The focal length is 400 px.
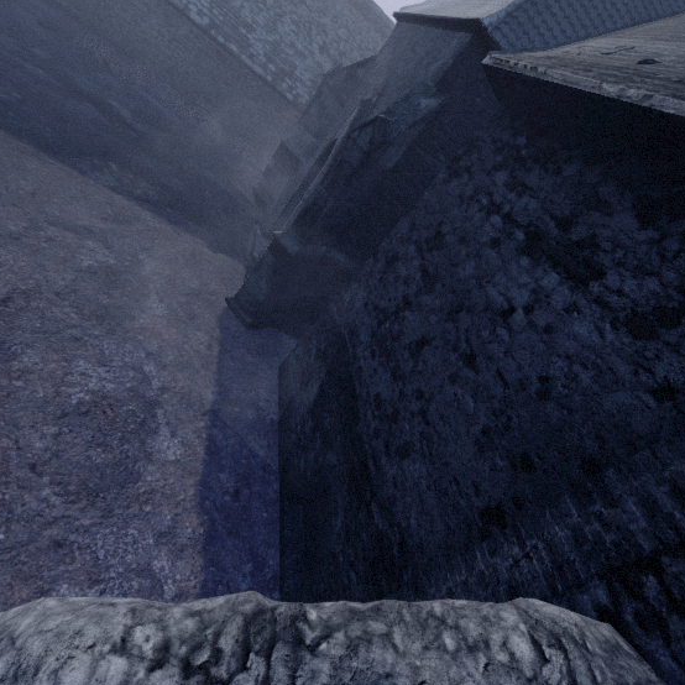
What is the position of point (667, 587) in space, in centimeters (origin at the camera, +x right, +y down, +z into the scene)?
(158, 120, 184)

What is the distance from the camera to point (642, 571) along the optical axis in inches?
76.3

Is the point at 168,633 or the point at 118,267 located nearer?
the point at 168,633

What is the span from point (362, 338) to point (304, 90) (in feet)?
62.3

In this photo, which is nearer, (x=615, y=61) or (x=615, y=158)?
(x=615, y=158)

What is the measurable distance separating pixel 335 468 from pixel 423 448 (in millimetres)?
1799

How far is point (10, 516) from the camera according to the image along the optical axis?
457 centimetres

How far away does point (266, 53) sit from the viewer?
19.7 metres

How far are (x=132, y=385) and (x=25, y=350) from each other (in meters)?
1.50

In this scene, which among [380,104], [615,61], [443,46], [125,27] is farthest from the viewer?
[125,27]

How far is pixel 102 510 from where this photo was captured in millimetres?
5160

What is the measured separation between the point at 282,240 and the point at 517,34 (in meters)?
6.00

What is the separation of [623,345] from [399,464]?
2697 millimetres

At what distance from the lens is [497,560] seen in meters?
2.57

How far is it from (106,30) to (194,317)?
691 inches

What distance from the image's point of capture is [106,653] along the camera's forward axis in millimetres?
1483

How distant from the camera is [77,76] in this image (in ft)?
44.8

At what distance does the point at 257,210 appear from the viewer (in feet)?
50.5

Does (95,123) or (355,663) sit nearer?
(355,663)

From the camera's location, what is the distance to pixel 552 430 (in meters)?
3.37

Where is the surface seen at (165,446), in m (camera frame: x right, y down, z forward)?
(-2.79, 1.66, 6.31)

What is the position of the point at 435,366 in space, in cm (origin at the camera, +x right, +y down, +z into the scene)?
(118, 31, 492)

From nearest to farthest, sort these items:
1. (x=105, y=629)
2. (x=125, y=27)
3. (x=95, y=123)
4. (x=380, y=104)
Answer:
1. (x=105, y=629)
2. (x=380, y=104)
3. (x=95, y=123)
4. (x=125, y=27)
